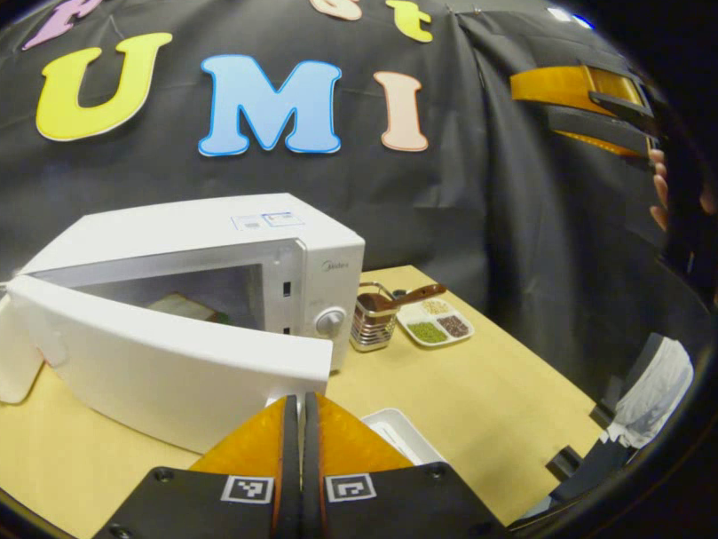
Question: Is it more than 600mm from the camera to point (230, 283)?
Answer: No.

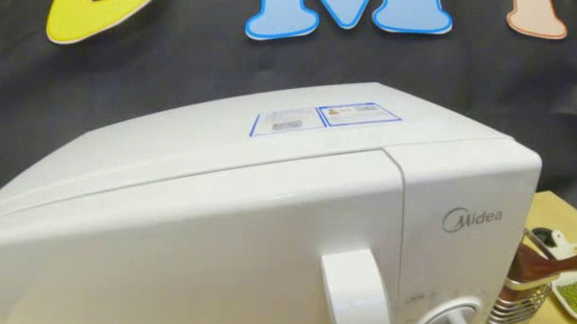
Question: Is it more than 60mm from the camera to point (277, 300)?
Answer: Yes.

